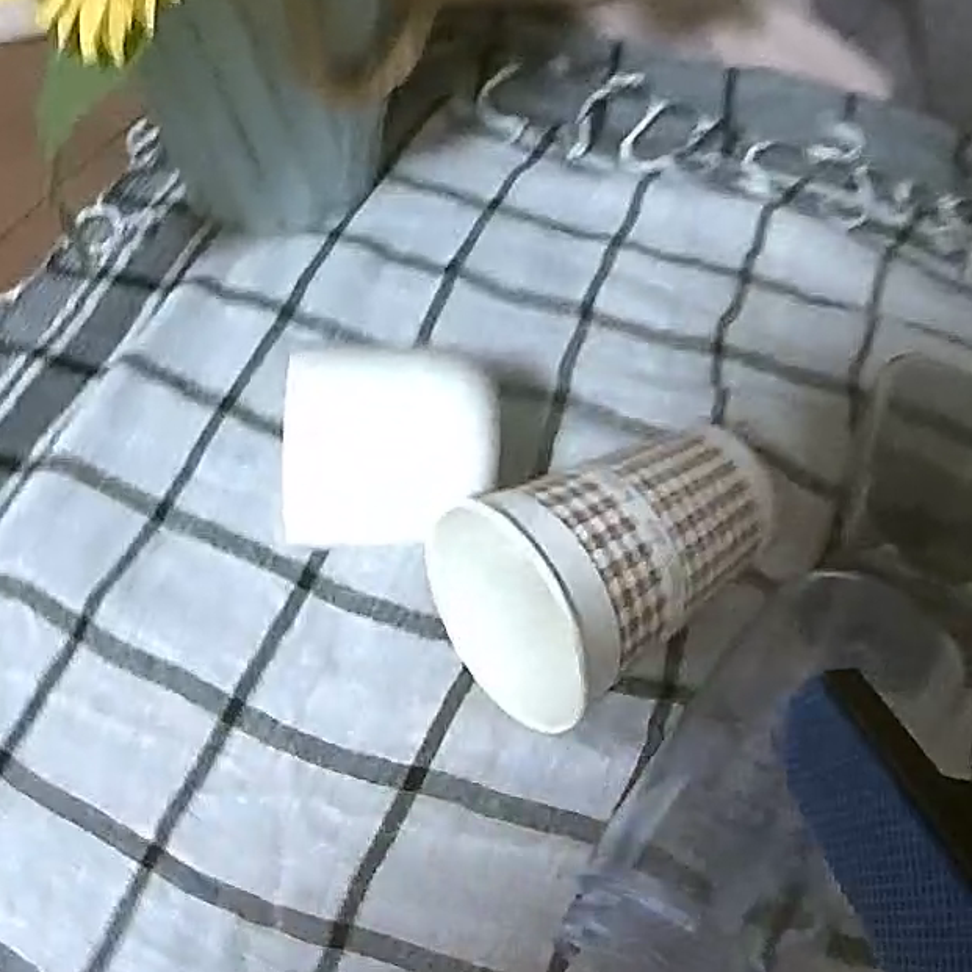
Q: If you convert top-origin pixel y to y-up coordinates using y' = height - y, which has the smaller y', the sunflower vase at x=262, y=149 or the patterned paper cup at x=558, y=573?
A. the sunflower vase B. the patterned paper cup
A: B
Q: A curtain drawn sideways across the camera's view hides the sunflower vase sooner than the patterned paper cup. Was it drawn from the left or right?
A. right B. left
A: B
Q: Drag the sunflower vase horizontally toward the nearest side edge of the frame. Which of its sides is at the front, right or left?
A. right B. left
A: B
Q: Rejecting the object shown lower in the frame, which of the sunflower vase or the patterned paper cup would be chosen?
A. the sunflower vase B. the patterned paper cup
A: A
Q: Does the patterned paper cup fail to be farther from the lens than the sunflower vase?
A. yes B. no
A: A
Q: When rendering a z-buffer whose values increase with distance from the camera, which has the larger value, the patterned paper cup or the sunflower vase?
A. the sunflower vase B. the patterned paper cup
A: A
